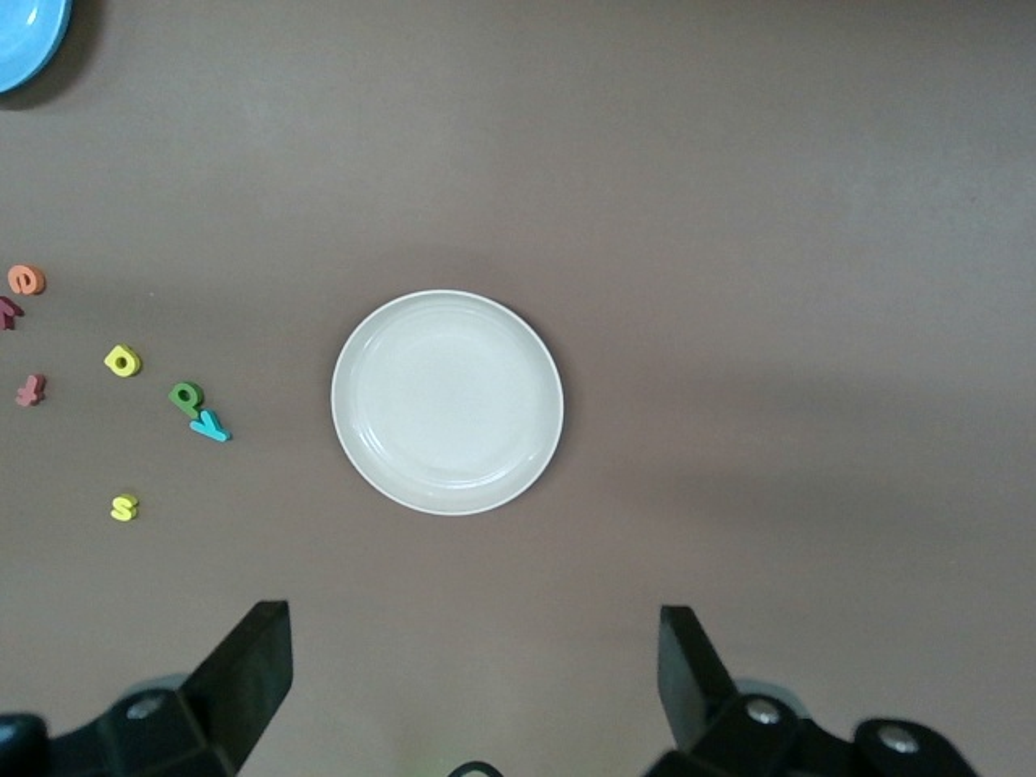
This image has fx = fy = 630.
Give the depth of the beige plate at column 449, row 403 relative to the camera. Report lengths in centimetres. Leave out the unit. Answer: 55.0
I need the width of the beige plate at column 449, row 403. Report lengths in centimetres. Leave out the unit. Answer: 20.0
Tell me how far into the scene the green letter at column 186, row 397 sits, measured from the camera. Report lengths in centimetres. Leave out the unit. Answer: 57.2
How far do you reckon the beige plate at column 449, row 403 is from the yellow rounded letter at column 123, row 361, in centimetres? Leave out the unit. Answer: 30.3
